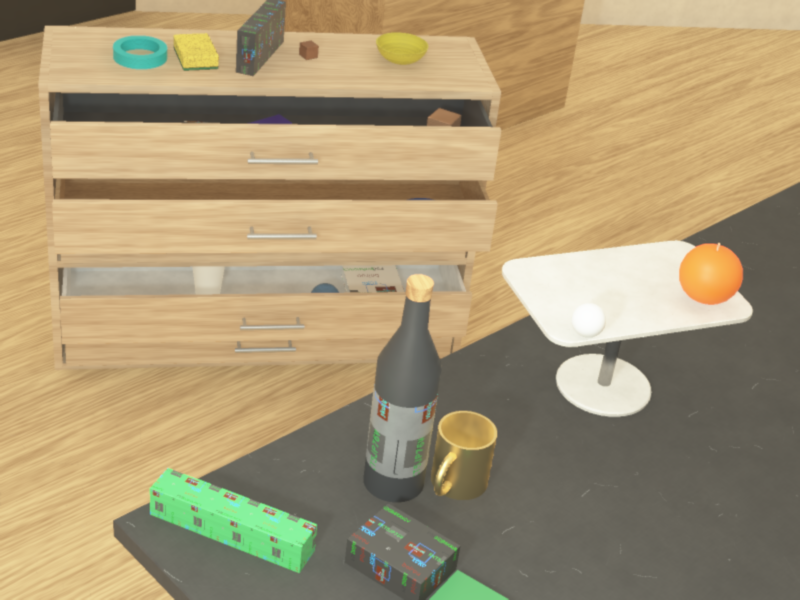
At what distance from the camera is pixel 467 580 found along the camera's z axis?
152.9cm

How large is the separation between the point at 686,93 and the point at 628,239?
1002mm

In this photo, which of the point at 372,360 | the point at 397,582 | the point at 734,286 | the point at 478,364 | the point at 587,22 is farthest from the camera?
the point at 587,22

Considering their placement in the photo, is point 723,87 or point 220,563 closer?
point 220,563

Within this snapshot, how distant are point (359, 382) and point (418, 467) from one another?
4.489 ft

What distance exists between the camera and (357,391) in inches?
116.24

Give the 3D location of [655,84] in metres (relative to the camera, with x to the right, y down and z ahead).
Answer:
(0.844, -0.712, 4.429)

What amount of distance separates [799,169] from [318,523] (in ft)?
9.33

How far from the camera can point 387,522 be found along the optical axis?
61.03 inches

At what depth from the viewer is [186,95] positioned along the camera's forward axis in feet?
8.97

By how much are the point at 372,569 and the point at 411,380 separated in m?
0.22

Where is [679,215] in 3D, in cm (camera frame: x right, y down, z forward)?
(77.9, -23.5, 373.5)

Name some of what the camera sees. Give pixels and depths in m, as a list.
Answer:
- bottle (404, 402): 1.546 m

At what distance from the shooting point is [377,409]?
5.166ft

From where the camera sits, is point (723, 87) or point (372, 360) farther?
point (723, 87)

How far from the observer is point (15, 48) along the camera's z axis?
4164mm

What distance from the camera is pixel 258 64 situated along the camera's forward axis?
2.65m

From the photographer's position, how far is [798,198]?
2.38 m
